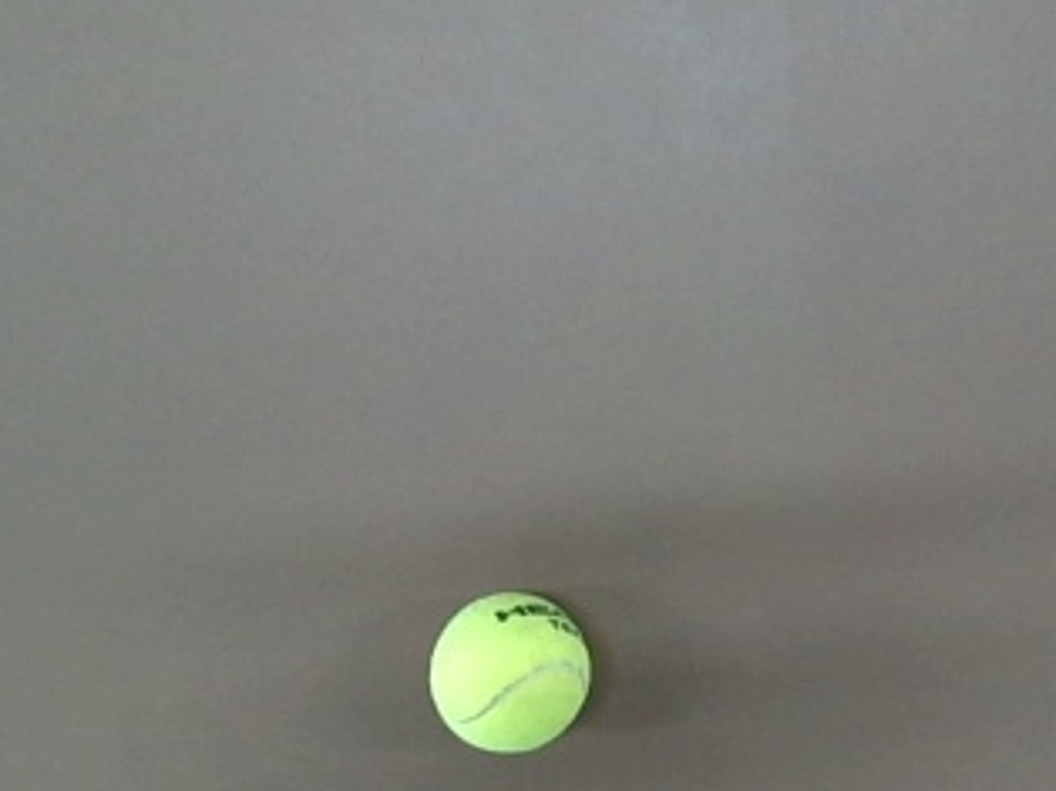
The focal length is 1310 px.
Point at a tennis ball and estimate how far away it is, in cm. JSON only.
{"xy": [512, 661], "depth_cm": 54.5}
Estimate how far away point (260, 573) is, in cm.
58.1
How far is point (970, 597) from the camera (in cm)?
58.6
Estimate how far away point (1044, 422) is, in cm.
57.6
